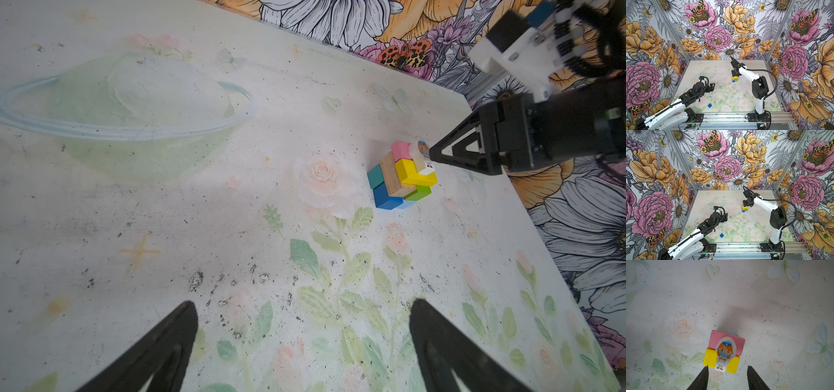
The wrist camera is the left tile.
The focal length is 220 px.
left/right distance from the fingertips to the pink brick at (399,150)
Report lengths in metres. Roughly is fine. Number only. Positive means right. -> 0.14
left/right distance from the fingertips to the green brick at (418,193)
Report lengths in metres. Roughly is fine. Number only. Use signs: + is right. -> 0.17
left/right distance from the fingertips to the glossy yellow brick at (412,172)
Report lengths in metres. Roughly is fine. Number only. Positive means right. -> 0.15
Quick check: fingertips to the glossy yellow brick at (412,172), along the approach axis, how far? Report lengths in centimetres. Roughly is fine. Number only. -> 23
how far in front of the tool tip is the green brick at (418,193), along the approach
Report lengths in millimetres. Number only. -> 230
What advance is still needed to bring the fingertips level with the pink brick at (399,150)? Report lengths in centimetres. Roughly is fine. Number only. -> 25
